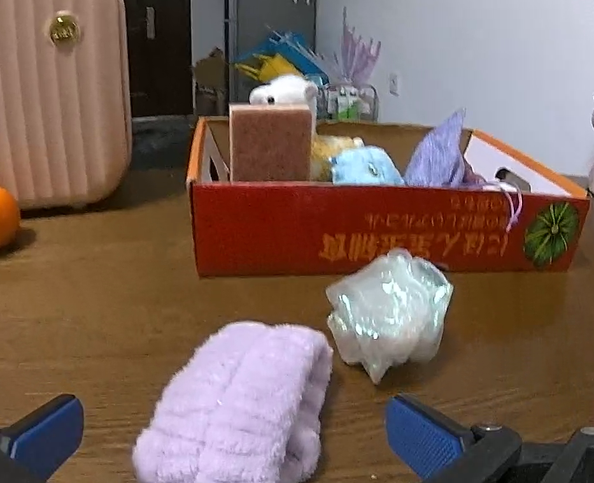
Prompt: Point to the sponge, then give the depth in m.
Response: x=271, y=143, 0.402 m

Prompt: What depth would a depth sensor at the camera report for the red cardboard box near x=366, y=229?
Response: 0.328 m

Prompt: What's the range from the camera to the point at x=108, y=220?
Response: 0.410 m

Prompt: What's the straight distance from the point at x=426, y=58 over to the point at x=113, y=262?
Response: 1.538 m

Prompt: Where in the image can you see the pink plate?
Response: not visible

